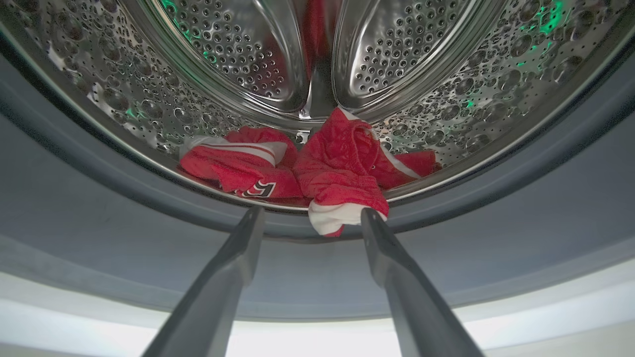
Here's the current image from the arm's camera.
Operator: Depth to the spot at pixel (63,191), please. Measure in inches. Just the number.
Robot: 5.1
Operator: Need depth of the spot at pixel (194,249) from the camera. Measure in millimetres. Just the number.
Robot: 157
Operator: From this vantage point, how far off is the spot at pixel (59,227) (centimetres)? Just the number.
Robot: 11.7
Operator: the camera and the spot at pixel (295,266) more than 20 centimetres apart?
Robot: nope
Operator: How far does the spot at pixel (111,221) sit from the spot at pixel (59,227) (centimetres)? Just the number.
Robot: 2.6
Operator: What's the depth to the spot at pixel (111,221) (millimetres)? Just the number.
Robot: 141
